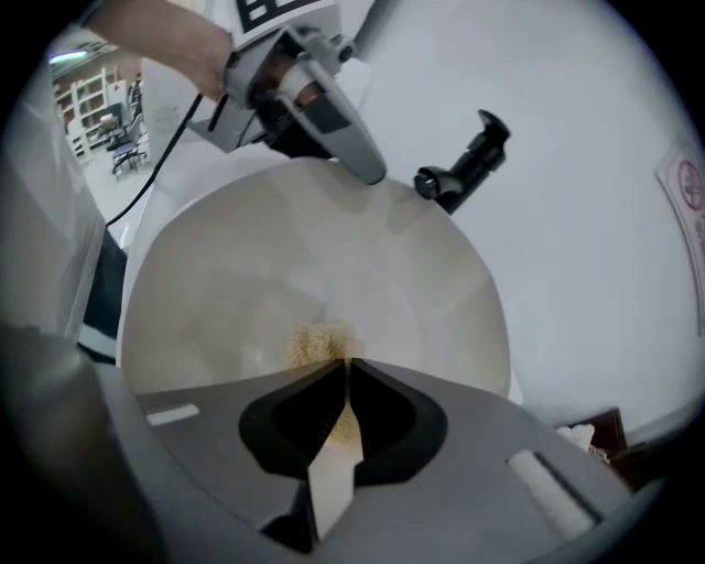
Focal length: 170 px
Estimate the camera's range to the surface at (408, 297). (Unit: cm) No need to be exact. 19 cm
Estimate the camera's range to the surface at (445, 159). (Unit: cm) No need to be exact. 24 cm
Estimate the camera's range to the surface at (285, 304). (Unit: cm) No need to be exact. 17 cm
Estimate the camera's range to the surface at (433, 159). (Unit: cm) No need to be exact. 25 cm
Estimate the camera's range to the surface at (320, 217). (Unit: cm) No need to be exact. 16 cm
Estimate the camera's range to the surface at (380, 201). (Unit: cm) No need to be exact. 16 cm
